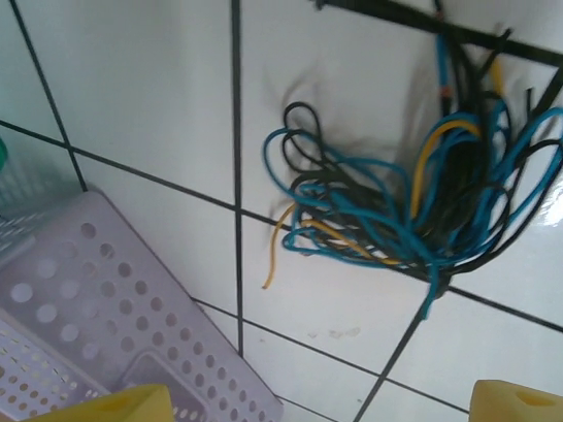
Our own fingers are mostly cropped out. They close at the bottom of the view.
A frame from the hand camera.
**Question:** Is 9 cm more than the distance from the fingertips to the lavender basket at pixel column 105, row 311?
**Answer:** no

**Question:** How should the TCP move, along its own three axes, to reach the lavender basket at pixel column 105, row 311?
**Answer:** left by 11.3 cm, then down by 5.3 cm, then forward by 11.3 cm

